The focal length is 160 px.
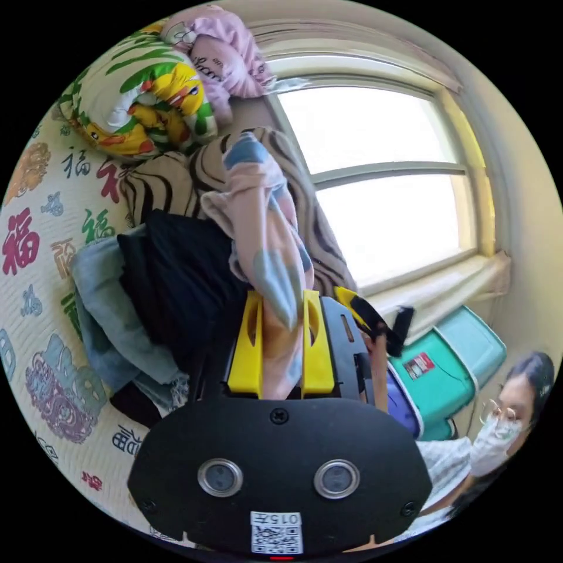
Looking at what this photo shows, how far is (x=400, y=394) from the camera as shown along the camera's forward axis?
362mm
